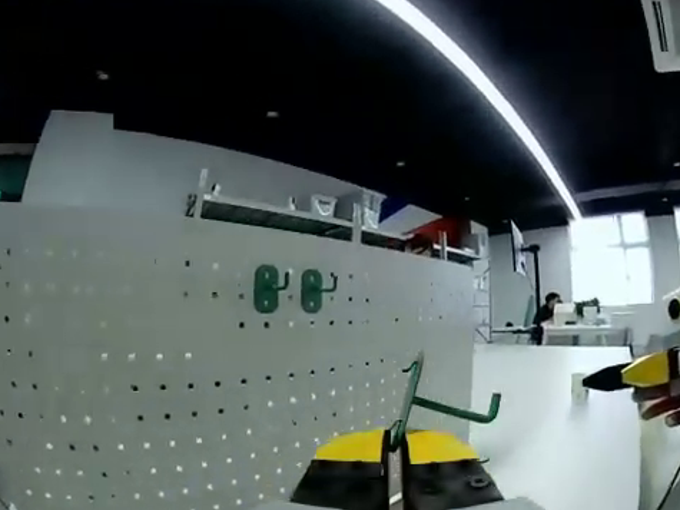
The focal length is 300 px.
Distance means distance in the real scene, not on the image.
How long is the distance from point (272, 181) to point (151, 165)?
4.305 ft

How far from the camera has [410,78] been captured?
2.155m

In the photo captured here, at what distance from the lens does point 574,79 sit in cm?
173.4

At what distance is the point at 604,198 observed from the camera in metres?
3.820

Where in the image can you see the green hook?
(428, 398)

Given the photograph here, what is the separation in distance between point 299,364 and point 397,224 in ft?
13.599

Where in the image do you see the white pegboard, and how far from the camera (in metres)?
(156, 410), 0.196 metres

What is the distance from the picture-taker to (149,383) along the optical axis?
7.78 inches

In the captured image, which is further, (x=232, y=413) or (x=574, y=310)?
(x=574, y=310)

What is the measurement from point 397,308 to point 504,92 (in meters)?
2.365

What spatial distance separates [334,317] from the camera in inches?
12.65

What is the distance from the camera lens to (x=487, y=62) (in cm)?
187.0

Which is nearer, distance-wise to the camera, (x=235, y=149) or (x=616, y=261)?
(x=235, y=149)

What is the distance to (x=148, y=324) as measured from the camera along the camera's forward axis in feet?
0.677

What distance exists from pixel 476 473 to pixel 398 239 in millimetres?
3404

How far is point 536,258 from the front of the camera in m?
1.953

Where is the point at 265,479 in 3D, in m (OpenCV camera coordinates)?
(-0.086, 0.220, 0.239)

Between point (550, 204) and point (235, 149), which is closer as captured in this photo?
point (235, 149)

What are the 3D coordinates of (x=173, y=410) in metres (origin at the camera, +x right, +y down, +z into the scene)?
(-0.148, 0.124, 0.205)
